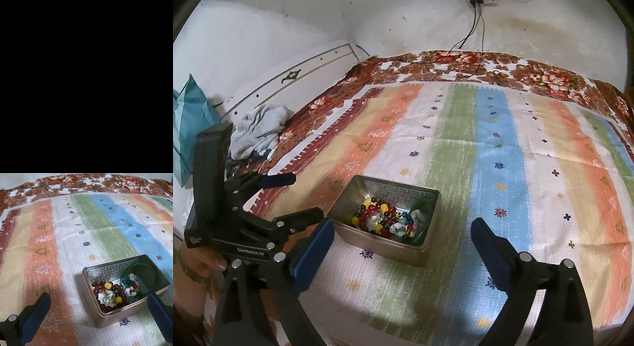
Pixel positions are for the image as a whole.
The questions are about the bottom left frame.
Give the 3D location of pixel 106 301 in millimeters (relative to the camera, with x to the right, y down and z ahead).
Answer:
(38, 86, 229)

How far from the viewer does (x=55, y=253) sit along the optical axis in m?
0.328

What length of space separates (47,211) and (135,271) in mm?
478

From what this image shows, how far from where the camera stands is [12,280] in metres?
0.261

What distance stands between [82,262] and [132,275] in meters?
0.129

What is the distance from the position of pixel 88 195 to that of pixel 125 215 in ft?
1.011

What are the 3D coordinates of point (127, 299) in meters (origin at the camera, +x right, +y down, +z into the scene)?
(0.079, 0.081, 0.219)

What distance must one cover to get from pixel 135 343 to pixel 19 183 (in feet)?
4.350

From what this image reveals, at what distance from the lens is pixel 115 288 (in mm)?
240

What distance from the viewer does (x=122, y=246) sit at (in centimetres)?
35.3

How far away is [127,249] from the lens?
343mm

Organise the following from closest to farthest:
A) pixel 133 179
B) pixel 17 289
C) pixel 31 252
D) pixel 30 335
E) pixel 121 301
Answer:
pixel 30 335
pixel 121 301
pixel 17 289
pixel 31 252
pixel 133 179

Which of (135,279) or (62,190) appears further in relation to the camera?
(62,190)

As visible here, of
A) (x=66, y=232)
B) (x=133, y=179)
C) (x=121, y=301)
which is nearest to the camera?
(x=121, y=301)

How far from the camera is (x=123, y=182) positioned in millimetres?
864

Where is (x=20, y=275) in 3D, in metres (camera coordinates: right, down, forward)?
(-0.169, 0.040, 0.272)

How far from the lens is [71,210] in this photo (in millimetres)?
523

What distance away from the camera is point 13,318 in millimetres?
67

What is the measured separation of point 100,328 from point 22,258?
277 millimetres

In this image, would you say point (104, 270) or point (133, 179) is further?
point (133, 179)

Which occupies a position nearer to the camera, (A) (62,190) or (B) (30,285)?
(B) (30,285)

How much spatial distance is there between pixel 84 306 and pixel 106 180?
40.37 inches

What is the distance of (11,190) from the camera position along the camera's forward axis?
75.2 centimetres
